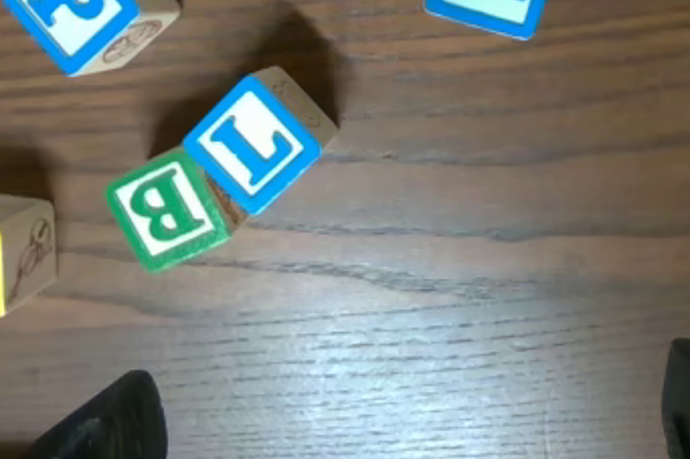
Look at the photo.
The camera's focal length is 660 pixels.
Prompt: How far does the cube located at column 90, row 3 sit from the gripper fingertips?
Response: approx. 5.6 inches

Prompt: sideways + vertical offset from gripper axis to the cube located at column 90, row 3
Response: left by 3.3 inches / up by 1.5 inches

